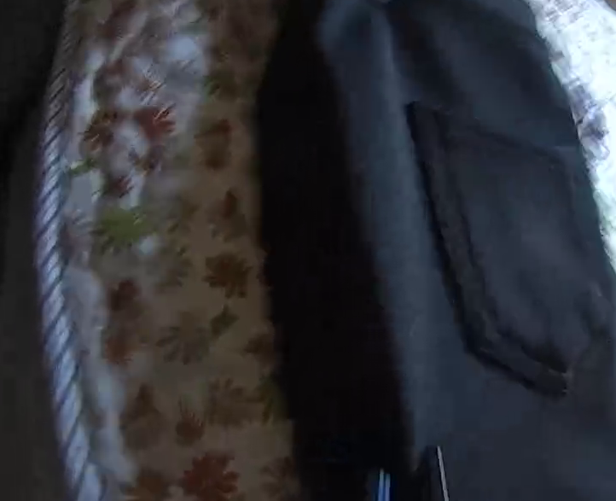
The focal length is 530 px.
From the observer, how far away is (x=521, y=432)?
13.7cm

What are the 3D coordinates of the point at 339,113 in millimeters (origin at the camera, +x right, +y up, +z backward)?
(8, 39, -147)

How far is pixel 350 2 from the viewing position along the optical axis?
17.4cm

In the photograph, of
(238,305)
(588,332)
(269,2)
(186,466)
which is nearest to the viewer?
(186,466)

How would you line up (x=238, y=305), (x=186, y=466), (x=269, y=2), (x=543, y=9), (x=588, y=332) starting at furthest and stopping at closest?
(x=543, y=9)
(x=269, y=2)
(x=588, y=332)
(x=238, y=305)
(x=186, y=466)

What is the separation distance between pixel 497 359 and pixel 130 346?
9.9 centimetres

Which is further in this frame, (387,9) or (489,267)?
(387,9)

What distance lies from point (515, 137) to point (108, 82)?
14.3 centimetres

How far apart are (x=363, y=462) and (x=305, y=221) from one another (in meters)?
0.065

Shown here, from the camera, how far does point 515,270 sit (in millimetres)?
156

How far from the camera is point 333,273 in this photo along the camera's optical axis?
0.132 m

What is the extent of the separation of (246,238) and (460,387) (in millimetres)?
71

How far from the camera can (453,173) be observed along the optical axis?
0.161 meters

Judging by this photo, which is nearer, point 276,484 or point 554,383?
point 276,484

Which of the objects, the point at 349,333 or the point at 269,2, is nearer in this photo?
the point at 349,333

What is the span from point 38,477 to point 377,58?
15.3 cm

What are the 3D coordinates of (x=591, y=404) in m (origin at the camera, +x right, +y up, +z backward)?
(0.097, -0.051, -0.155)

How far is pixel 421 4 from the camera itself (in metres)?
0.196

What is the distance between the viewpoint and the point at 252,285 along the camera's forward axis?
139 millimetres

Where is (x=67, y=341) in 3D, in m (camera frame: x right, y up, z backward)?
(-0.056, -0.019, -0.110)

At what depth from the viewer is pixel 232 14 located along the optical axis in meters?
0.187

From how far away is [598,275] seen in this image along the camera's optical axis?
0.178 m

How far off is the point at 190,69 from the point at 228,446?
11.8 cm
